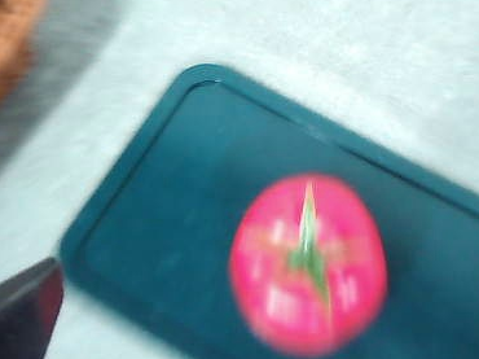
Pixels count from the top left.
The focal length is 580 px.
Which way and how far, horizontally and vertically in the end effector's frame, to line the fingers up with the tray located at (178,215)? Left by 58 millimeters, down by 95 millimeters
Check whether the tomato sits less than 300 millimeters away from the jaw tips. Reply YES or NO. YES
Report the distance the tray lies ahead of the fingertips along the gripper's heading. ~195 millimeters
